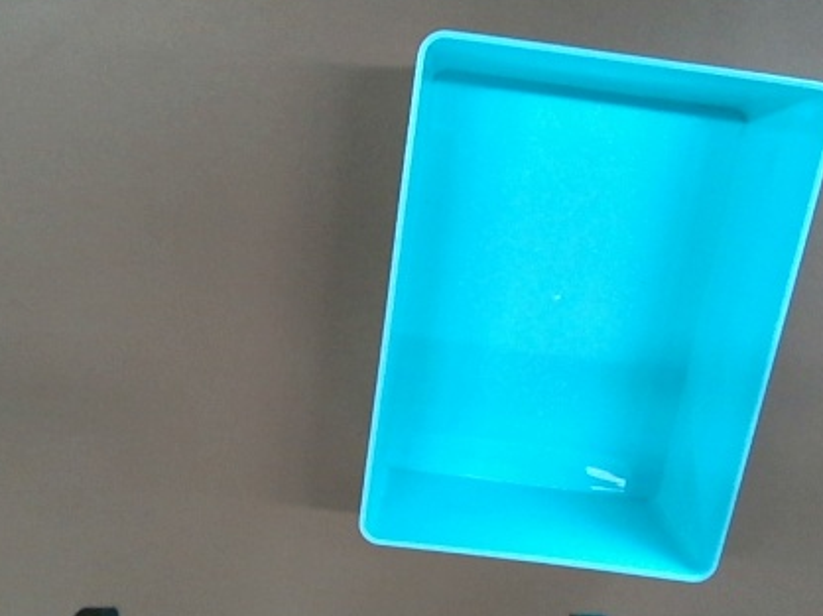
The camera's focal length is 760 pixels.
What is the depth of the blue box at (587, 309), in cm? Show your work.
Real size ≈ 26.1 cm
Edges: (391, 285), (780, 333)
Apparent size = √((780 − 391)² + (333 − 285)²) = 392 px
Depth = focal length × real size / apparent size = 760 × 26.1 / 392 = 50.6 cm
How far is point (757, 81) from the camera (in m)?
0.436
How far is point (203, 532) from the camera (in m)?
0.621
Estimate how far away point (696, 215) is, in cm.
54.4
